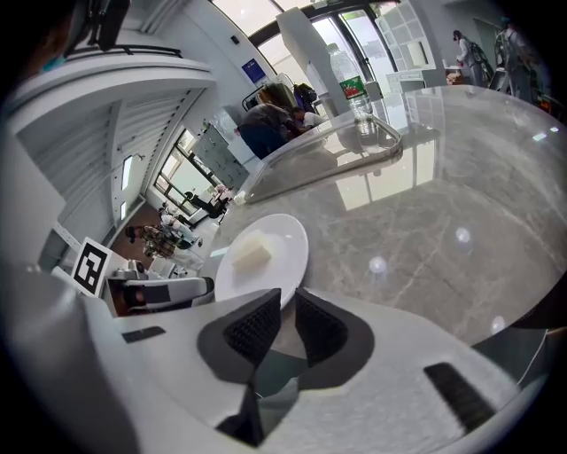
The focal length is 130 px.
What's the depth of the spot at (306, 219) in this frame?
17.9 centimeters

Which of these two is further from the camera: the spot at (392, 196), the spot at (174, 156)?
the spot at (174, 156)

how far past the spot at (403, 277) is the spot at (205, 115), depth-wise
221.9 centimeters

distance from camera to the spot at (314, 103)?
201.4 centimeters

